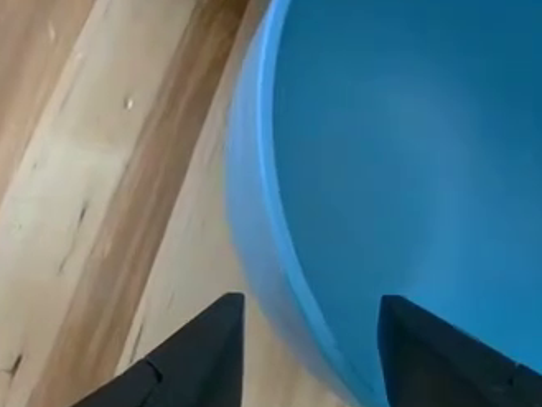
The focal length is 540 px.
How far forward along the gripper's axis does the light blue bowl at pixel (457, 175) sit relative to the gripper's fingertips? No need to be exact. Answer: about 0.09 m
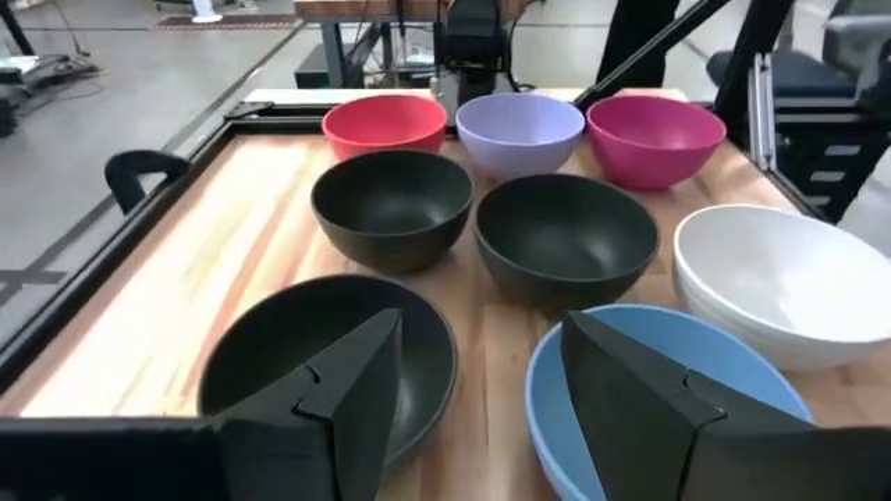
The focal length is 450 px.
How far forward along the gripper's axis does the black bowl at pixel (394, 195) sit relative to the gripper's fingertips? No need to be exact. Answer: about 0.38 m
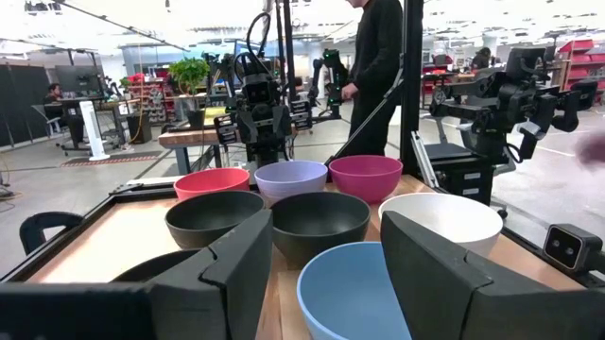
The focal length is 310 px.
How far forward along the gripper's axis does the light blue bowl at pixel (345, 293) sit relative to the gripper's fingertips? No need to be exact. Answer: about 0.17 m
